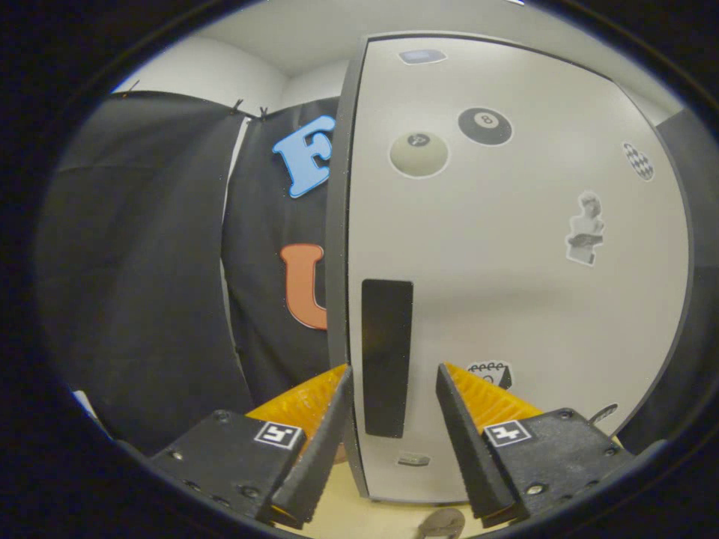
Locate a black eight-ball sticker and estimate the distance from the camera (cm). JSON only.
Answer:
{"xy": [484, 126], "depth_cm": 16.2}

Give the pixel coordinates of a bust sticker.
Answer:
(586,228)

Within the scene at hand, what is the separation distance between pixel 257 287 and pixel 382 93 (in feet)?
2.608

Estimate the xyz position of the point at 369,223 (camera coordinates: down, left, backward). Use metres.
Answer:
(-0.045, -0.008, -0.204)

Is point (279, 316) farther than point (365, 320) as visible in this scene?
Yes

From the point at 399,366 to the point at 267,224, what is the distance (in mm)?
787

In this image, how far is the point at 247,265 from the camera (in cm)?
82.8

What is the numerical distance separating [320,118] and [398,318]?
3.125ft

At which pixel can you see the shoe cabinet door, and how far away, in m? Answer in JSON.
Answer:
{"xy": [500, 284], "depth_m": 0.168}

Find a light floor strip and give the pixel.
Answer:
(380, 516)

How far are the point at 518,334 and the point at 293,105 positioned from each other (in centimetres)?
122.9

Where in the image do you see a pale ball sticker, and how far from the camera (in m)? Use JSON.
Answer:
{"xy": [419, 154], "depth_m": 0.186}

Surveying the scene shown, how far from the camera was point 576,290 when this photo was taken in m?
0.143

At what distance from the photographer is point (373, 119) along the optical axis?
0.656 feet

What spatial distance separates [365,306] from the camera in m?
0.204

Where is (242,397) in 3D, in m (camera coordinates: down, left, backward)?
(0.611, 0.521, -0.791)

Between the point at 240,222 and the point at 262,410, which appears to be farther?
the point at 240,222

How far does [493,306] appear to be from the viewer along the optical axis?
171 millimetres

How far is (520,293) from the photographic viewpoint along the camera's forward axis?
0.162 m

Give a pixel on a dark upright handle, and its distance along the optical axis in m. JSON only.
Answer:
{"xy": [386, 358], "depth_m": 0.197}

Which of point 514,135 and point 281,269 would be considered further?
point 281,269

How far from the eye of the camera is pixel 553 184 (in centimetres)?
14.5

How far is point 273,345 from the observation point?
2.634ft
